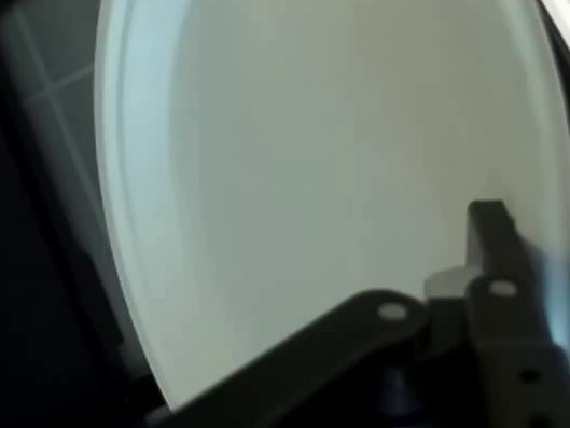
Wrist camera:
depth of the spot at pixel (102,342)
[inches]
Close to 25.8 inches.
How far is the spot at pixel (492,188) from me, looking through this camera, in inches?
It's roughly 6.6 inches from the lens.
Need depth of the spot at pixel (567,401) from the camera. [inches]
3.6 inches, roughly.
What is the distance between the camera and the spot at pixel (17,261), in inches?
Maybe 24.9 inches.
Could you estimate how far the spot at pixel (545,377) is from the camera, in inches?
It's roughly 3.7 inches from the lens.
